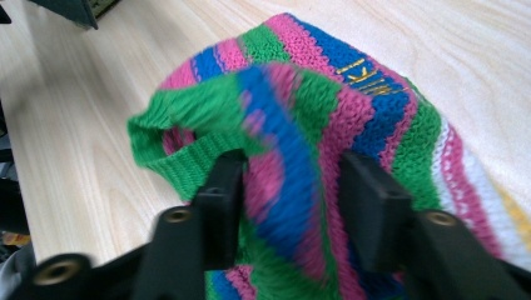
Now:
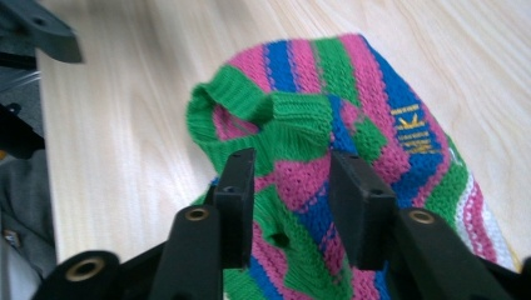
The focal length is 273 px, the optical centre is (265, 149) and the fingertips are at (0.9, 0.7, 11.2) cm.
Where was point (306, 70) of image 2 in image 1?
[235, 64]
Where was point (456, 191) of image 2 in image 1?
[430, 137]
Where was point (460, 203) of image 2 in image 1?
[436, 151]
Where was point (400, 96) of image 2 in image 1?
[341, 55]
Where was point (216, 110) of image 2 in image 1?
[164, 139]
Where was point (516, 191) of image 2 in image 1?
[507, 121]
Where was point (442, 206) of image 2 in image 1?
[415, 157]
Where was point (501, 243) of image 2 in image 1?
[487, 186]
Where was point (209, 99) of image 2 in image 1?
[149, 129]
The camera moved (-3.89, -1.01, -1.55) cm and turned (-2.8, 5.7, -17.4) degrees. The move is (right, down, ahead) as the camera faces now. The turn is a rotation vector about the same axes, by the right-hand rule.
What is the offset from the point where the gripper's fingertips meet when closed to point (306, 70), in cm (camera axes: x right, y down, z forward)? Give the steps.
Same point in image 1: (235, 64)
Lens distortion: small
Without the rotation = (235, 64) rotated by (2.8, -5.7, 17.4) degrees = (237, 39)
Disparity in x = 237 − 306 = -69 px
Pixels from centre = 237 − 265 = -28 px
Depth = (focal length × move right − pixels from centre × move ahead) ÷ disparity = (273 × (-3.89) − (-28) × (-1.55)) ÷ (-69) = (-1061.97 − 43.4) ÷ (-69) = -1105.37 ÷ (-69) = 16.0 cm
Right of the camera = (x − centre x) × depth ÷ focal length = (306 − 265) × 16.0 ÷ 273 = 2.4 cm
Down from the camera = (y − centre y) × depth ÷ focal length = (70 − 149) × 16.0 ÷ 273 = -4.6 cm
From the fingertips = (right, down, depth) − fingertips = (2.4, -4.6, 16.0) − (0.9, 0.7, 11.2) = (1.5, -5.3, 4.8) cm
Would closing now pinch that exact spot? no
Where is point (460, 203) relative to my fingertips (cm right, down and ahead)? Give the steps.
Same point in image 1: (436, 151)
Lens distortion: small
Without the rotation = (436, 151) rotated by (2.8, -5.7, 17.4) degrees = (394, 182)
Disparity in x = 394 − 460 = -66 px
Pixels from centre = 394 − 265 = 129 px
Depth = (focal length × move right − pixels from centre × move ahead) ÷ disparity = (273 × (-3.89) − 129 × (-1.55)) ÷ (-66) = (-1061.97 − (-199.95)) ÷ (-66) = -862.02 ÷ (-66) = 13.1 cm
Right of the camera = (x − centre x) × depth ÷ focal length = (460 − 265) × 13.1 ÷ 273 = 9.4 cm
Down from the camera = (y − centre y) × depth ÷ focal length = (203 − 149) × 13.1 ÷ 273 = 2.6 cm
From the fingertips = (right, down, depth) − fingertips = (9.4, 2.6, 13.1) − (0.9, 0.7, 11.2) = (8.5, 1.9, 1.9) cm
Would closing now pinch that exact spot? no
